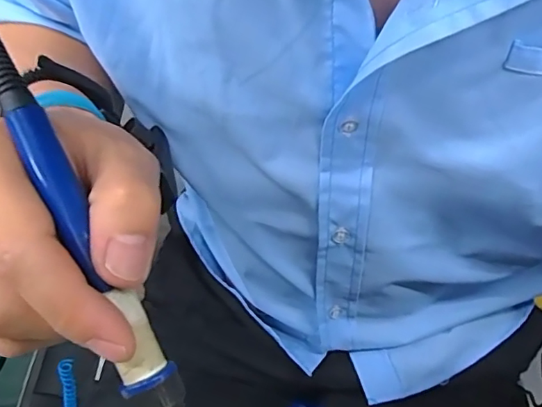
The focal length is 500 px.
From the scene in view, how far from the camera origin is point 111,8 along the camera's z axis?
0.948 feet

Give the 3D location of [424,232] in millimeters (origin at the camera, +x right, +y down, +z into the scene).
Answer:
(104, 20, 337)

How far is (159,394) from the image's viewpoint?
0.167m

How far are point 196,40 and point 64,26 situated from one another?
5.46 inches

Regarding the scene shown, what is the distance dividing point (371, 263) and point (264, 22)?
17.8cm

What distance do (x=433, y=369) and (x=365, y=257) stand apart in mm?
147

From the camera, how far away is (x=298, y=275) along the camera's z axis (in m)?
0.378

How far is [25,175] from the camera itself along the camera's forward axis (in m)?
0.168

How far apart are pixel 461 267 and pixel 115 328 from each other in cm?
27.3

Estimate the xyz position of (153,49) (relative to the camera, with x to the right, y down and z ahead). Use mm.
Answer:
(-68, -88, 304)

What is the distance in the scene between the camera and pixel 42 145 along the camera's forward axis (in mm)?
172

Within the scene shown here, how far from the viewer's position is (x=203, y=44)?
0.270 meters

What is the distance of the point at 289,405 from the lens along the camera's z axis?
0.519 meters

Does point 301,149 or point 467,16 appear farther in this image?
point 301,149

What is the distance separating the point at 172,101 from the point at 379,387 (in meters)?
0.282

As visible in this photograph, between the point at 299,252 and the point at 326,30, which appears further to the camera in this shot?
the point at 299,252

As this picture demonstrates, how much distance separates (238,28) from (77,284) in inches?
6.08

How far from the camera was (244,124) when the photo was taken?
0.303 meters

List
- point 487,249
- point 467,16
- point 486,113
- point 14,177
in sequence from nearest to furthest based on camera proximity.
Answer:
point 14,177, point 467,16, point 486,113, point 487,249

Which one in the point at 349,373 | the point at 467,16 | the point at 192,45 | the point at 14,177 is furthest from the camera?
the point at 349,373

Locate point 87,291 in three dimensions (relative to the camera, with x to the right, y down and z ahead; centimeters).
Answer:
(-5.8, 2.8, 15.9)

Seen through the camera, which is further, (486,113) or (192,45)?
(192,45)

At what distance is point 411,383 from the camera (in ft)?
1.351
